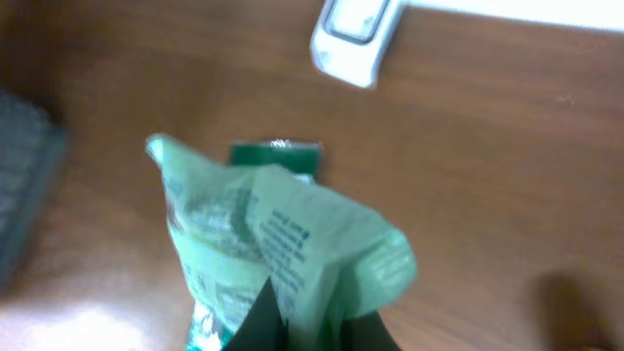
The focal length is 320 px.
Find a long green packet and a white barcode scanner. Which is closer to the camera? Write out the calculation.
Long green packet: at (263, 225), depth ≈ 8.6 cm
White barcode scanner: at (356, 24), depth ≈ 39.5 cm
Compare the depths: 8.6 < 39.5
Closer: long green packet
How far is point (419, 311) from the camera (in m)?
0.363
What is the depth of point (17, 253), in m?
0.526
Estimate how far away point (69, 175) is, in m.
0.543
